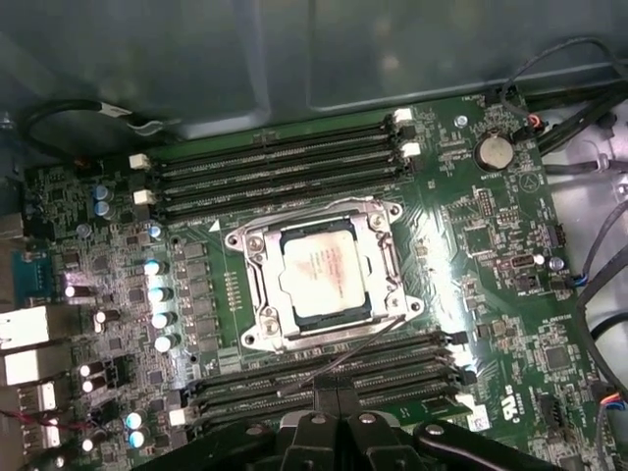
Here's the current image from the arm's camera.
Input: distance from camera to the motherboard near [491, 265]?
Output: 22.5 cm
Input: Estimate the distance between the camera and the cpu cover near [257, 258].
Output: 21.6 cm
Input: Checking: how far is the motherboard near [491, 265] from the cpu cover near [257, 258]?
Output: 13.4 cm
Input: Tell me the distance from the camera to the spot at pixel [262, 83].
Output: 18.9 cm
Input: Is the spot at pixel [26, 343] more than 30 cm from where the picture was taken? Write 1 for yes and 0 for no.
Output: 0
